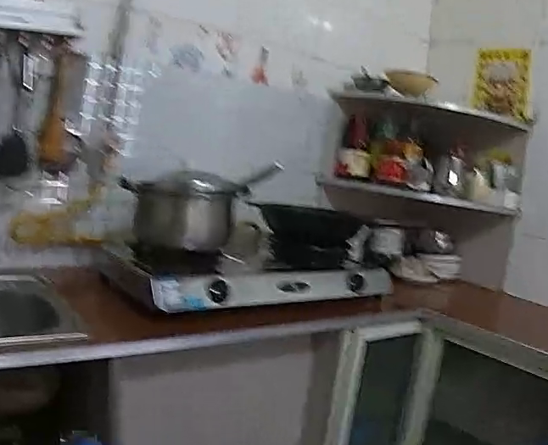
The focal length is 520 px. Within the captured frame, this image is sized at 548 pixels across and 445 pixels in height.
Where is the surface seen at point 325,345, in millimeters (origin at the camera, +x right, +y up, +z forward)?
(127, -305, 1279)

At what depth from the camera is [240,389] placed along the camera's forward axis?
45.23 inches

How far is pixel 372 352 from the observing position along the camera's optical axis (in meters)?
1.333

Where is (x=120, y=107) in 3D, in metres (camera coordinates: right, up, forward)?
(-0.427, 0.326, 1.393)

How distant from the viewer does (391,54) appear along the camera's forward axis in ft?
6.622

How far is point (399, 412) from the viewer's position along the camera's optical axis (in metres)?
1.478

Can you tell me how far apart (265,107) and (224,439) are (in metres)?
1.048

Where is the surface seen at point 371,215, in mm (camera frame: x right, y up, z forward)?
(370, 29, 1972)

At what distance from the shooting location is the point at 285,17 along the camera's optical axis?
1689mm

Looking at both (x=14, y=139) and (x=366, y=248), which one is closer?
(x=14, y=139)

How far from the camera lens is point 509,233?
1.821 m

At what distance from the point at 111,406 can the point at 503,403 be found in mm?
1004

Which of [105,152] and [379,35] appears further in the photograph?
[379,35]

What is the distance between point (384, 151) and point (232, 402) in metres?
1.065

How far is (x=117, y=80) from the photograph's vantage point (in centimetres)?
136.3

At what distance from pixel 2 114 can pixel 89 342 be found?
64.6cm

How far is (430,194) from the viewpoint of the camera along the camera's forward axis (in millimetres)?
1698

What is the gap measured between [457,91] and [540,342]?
1185 mm

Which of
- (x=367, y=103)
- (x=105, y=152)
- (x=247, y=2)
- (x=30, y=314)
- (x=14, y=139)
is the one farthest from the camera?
(x=367, y=103)

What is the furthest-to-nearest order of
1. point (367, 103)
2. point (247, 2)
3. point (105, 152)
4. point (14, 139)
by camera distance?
point (367, 103)
point (247, 2)
point (105, 152)
point (14, 139)

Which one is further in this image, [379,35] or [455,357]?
[379,35]

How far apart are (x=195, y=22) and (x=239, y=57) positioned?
0.627ft

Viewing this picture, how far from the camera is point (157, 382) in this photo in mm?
997
